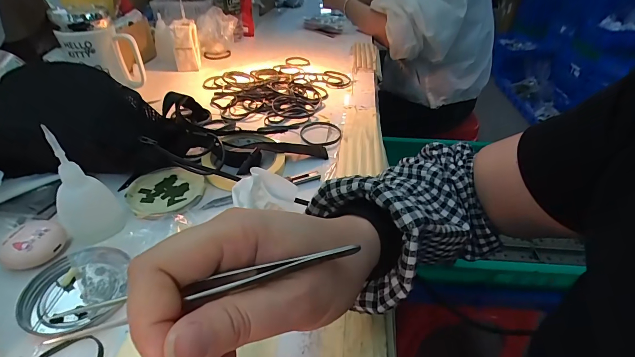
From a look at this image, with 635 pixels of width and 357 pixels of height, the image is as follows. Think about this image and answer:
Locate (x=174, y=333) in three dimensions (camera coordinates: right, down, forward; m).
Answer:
(-0.048, 0.052, 0.111)

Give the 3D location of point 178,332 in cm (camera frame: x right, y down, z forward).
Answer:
(-4.7, 5.2, 11.2)

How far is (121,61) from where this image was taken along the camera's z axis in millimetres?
519

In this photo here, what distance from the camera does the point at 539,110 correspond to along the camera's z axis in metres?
2.336

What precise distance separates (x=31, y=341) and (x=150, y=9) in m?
0.829

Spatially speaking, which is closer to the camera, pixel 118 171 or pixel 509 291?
pixel 118 171

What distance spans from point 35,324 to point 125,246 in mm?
80

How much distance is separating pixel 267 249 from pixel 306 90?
1.562 ft

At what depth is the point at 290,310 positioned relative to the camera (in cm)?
13.7

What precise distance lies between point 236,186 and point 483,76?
0.996 metres

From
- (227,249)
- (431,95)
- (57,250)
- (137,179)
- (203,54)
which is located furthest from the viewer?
(431,95)

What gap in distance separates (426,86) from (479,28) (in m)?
0.206

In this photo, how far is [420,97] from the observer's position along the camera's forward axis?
102.8cm

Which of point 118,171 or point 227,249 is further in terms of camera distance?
point 118,171

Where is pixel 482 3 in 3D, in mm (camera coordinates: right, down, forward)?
(452, -480, 901)

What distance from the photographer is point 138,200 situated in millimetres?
362

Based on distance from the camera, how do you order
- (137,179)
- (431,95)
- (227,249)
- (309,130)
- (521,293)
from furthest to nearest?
(431,95) > (521,293) > (309,130) > (137,179) > (227,249)

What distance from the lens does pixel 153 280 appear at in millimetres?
120

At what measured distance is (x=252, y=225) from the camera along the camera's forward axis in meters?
0.145

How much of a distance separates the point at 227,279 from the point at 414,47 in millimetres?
893

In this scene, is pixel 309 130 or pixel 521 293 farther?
pixel 521 293

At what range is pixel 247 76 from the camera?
2.117 ft

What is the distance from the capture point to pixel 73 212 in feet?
0.955
